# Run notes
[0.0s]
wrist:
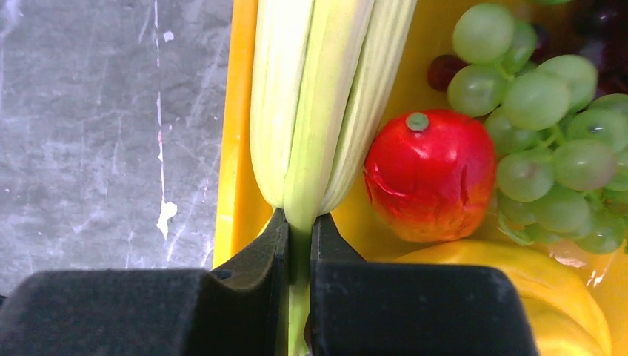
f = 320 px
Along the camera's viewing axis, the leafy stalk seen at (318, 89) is 10.3 cm out.
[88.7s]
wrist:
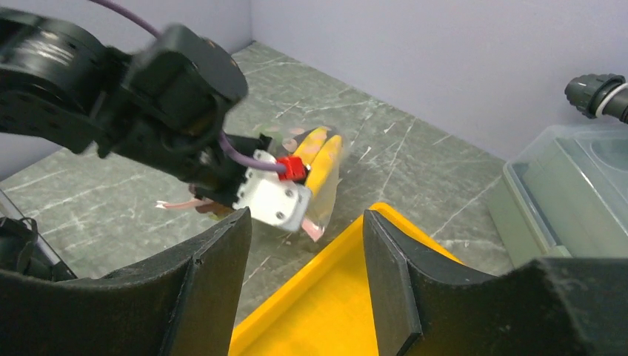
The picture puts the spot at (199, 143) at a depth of 26.4 cm.
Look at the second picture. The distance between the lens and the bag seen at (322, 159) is 49.2 cm.
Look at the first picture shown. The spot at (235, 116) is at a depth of 15.5 cm.
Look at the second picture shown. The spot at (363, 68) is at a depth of 79.8 cm.
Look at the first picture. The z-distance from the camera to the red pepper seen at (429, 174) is 11.5 cm.
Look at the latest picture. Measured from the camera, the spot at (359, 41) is 76.1 cm away.
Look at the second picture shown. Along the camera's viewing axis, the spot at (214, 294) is 9.8 cm out.
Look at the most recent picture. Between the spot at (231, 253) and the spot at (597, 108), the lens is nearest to the spot at (231, 253).
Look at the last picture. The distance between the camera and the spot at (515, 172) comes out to 52.9 cm.
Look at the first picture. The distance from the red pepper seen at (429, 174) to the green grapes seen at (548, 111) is 5.3 cm.
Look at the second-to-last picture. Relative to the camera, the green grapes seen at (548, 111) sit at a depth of 12.0 cm.
